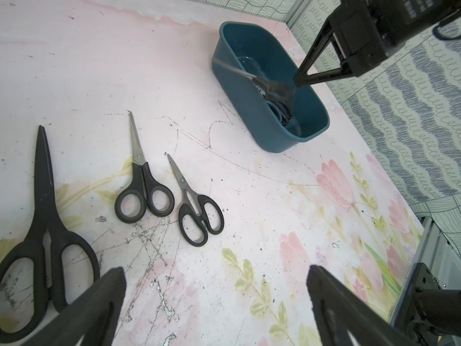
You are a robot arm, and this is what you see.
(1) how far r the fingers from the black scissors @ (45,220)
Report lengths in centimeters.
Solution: 17.2
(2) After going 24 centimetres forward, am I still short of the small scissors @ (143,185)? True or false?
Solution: false
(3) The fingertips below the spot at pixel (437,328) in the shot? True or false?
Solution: false
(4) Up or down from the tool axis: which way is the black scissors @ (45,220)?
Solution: down
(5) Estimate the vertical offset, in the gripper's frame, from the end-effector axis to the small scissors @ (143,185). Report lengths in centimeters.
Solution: down 3.1
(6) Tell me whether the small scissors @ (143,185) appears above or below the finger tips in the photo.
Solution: above
